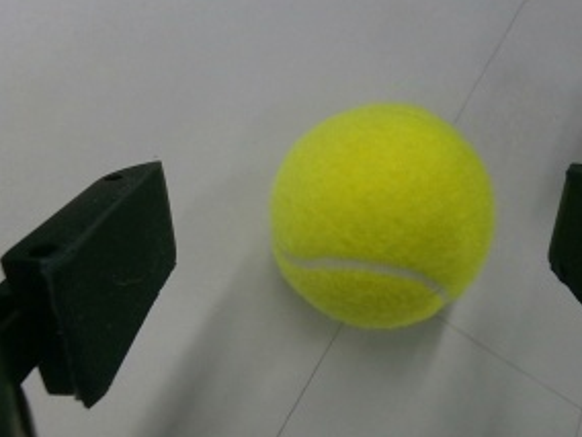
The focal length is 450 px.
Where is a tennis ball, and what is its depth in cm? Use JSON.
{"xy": [382, 216], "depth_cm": 10.6}
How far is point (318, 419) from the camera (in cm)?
14.2
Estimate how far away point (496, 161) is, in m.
0.200
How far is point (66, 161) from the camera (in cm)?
15.6
